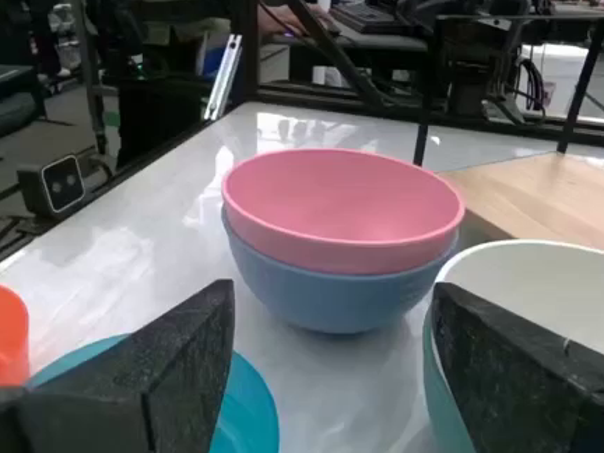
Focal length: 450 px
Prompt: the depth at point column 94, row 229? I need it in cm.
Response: It's about 39.4 centimeters away.

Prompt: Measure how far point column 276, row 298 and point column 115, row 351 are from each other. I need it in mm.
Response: About 181 millimeters.

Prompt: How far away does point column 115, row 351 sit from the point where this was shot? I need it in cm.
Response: It's 6.9 centimeters away.

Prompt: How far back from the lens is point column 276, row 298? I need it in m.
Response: 0.249 meters from the camera.

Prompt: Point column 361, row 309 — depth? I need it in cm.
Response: 24.0 centimeters.

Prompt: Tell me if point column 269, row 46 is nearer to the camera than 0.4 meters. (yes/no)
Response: No

